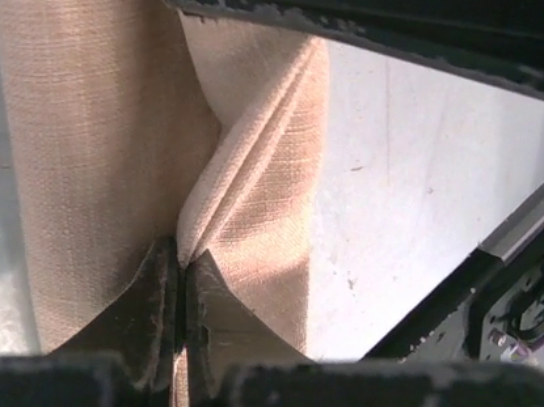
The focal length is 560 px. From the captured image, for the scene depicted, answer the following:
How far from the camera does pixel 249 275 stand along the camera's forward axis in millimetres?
164

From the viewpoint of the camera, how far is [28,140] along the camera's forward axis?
0.395 feet

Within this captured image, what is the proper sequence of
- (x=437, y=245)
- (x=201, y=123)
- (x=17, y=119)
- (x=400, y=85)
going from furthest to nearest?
(x=437, y=245) → (x=400, y=85) → (x=201, y=123) → (x=17, y=119)

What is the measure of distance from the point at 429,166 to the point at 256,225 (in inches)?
5.09

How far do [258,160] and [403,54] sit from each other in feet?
0.229

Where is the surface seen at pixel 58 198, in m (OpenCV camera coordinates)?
(-0.051, -0.001, 0.128)

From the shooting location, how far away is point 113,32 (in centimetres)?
12.3

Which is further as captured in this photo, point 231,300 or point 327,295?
point 327,295

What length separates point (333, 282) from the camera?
0.245 meters

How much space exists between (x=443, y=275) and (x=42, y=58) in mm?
260

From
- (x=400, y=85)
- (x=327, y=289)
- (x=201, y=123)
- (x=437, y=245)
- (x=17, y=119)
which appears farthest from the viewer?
(x=437, y=245)

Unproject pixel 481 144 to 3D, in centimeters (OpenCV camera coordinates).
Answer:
(10.1, -2.9, 29.0)

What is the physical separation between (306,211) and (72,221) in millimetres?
70

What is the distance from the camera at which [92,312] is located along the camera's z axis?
0.464ft

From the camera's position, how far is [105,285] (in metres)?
0.142

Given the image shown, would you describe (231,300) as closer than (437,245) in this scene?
Yes

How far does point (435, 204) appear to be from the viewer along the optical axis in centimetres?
28.1

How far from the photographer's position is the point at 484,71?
72 millimetres

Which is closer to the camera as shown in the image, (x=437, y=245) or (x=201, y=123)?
(x=201, y=123)

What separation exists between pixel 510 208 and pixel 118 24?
287 millimetres

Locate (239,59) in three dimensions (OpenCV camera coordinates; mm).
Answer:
(-8, -33, 127)

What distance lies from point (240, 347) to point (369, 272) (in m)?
0.188

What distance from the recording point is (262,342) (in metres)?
0.084
